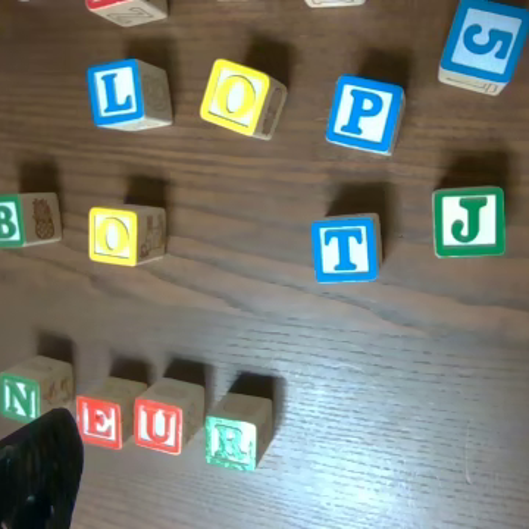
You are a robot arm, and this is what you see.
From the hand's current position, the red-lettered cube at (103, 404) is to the left.
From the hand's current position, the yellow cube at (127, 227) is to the left.
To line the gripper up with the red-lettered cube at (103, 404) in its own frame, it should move 121mm to the left and 121mm down.
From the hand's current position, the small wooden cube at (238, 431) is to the left.
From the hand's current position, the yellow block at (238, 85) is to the left.
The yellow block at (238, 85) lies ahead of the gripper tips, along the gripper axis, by 170mm.
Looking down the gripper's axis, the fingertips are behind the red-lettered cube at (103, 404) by 146mm.
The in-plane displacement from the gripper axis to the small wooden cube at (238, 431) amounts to 38mm to the left and 120mm down.
